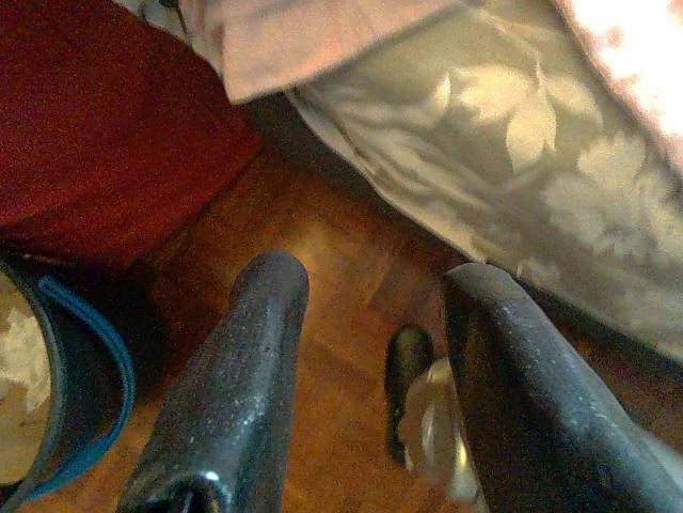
- Can you tell how far pixel (578, 83) is from the camera in m?
- About 0.230m
- Can you tell how far pixel (476, 255) is from the camera in m?
- About 0.464m
- Can you tell how far the wooden floor at (330, 279) is from the camera in m?
- About 0.652m
- Can you tell how far pixel (301, 310) is from the camera in m?
- About 0.089m
- Can you tell how far pixel (462, 338) is from the camera in m?
- About 0.090m
- Can you tell how far pixel (670, 99) is from the camera in m?
- About 0.212m
- Which is the closer of the two, pixel (374, 259) or pixel (32, 32)?
- Pixel (32, 32)
